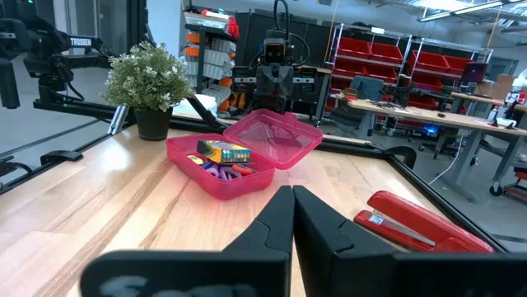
Q: Depth reading at the crayon box at (224, 152)? No need to be exact.
A: The camera is 50 cm from the crayon box at (224, 152).
Q: What's the real length of the crayon box at (224, 152), longest dimension? No need to be exact.
A: I make the crayon box at (224, 152) about 11 cm.
